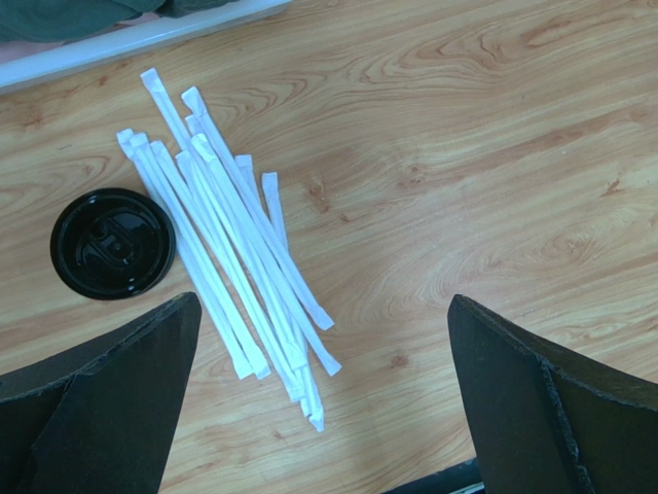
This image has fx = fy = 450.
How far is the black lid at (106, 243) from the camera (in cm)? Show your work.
True span ≈ 9.3 cm
Opposite edges: (50, 243), (174, 243)
Apparent span = 174 − 50 = 124 px
Distance from the camera = focal length × true span ÷ apparent span = 450 × 9.3 ÷ 124 = 33.8 cm
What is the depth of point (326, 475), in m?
0.415
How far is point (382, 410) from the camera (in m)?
0.417
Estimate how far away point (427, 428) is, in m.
0.421
